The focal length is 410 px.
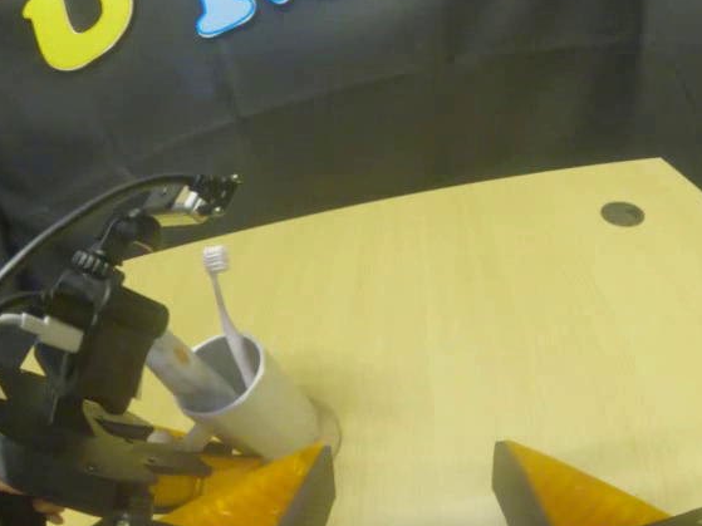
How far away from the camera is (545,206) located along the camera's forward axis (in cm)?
45.1

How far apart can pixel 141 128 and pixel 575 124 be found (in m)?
0.734

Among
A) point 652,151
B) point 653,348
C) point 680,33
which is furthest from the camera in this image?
point 652,151

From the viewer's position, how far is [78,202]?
753mm

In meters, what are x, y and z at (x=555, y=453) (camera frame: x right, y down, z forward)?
(0.134, 0.149, 0.220)

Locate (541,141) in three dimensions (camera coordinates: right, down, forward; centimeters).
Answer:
(27.0, -20.5, 51.5)

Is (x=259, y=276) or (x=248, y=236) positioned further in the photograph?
(x=248, y=236)

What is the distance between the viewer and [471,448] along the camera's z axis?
0.248 meters

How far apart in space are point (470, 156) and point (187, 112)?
0.478m

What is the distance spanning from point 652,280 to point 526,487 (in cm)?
31.4

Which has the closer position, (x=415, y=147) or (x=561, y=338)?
(x=561, y=338)

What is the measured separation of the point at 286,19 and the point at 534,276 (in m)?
0.516

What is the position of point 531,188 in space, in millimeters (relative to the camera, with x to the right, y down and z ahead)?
(238, -115, 492)

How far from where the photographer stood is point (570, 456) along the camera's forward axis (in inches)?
8.44

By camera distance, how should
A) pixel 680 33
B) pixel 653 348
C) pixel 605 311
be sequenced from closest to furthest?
pixel 653 348, pixel 605 311, pixel 680 33

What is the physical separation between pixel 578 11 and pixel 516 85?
0.161 metres

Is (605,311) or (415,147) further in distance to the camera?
(415,147)

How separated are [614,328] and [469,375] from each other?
5.31 inches

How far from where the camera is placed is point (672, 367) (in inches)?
9.12

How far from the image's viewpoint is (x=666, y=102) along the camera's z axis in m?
0.415

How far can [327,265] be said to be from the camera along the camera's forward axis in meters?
0.485

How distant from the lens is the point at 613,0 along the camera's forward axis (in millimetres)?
347

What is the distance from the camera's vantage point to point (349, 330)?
384mm
